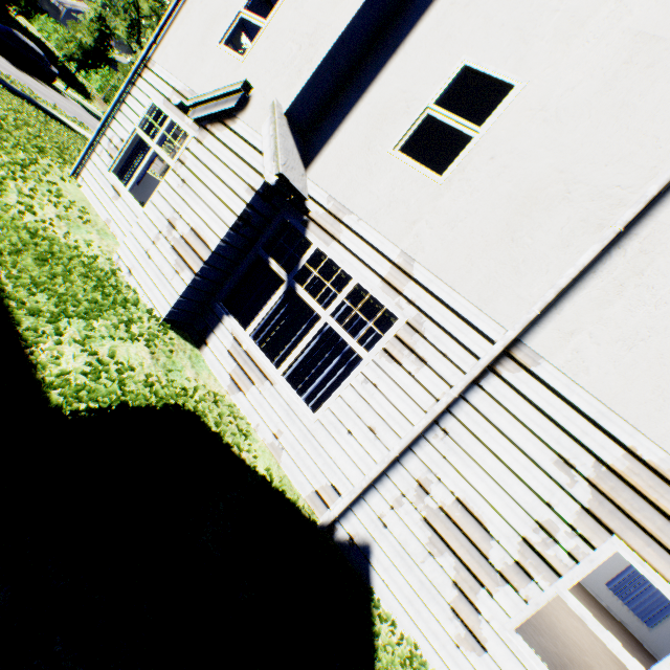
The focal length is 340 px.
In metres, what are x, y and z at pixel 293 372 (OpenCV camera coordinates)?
(-0.67, 0.61, 5.46)

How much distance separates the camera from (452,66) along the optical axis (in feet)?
15.5

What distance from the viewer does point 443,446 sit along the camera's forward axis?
4.09 metres

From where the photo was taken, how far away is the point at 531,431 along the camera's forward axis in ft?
12.3

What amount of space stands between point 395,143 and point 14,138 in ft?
28.8

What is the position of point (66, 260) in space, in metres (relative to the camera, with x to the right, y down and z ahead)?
(-3.93, -1.09, 4.90)

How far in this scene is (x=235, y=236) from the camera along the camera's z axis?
540 cm

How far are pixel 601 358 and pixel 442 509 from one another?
8.00 feet

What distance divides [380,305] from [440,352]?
4.08 ft

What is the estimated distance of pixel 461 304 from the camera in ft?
13.9

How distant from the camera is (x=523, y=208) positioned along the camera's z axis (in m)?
4.09

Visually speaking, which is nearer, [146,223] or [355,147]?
[355,147]

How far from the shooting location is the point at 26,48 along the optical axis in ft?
76.5

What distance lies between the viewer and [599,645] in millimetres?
7902

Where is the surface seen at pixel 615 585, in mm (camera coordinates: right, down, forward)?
(8895, 7964, 10641)

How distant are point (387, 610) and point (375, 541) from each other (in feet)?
2.52

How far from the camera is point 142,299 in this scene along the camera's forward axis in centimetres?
585

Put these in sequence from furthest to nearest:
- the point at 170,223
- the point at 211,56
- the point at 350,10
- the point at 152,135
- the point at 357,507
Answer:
the point at 152,135
the point at 211,56
the point at 170,223
the point at 350,10
the point at 357,507

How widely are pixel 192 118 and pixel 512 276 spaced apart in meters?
5.82

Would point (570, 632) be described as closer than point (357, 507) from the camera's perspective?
No

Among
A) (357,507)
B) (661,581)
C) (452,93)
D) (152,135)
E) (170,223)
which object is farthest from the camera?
(452,93)

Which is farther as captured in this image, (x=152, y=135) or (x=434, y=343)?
(x=152, y=135)

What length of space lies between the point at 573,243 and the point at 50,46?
205 feet
